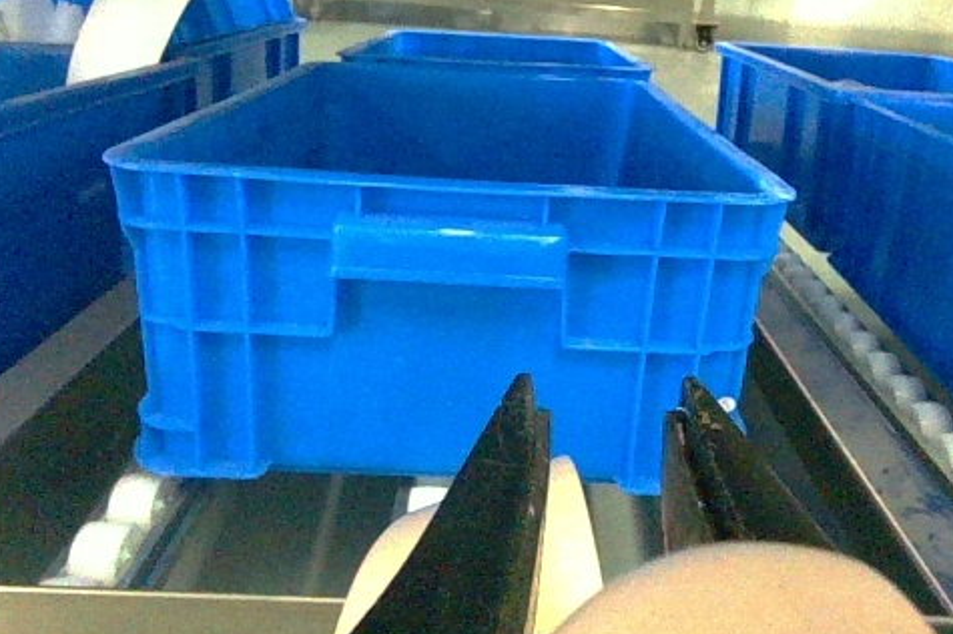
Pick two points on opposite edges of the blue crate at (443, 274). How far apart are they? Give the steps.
True span: about 27.9 cm
Opposite edges: (137, 264), (759, 285)
Apparent span = sqrt((759 - 137)^2 + (285 - 264)^2) = 622 px
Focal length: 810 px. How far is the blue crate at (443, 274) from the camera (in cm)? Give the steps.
Depth = focal length * true span / apparent span = 810 * 27.9 / 622 = 36.3 cm
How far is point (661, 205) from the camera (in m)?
0.350
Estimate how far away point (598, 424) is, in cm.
38.9
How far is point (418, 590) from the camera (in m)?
0.065
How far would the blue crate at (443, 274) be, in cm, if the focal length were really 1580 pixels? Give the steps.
Depth = focal length * true span / apparent span = 1580 * 27.9 / 622 = 70.9 cm
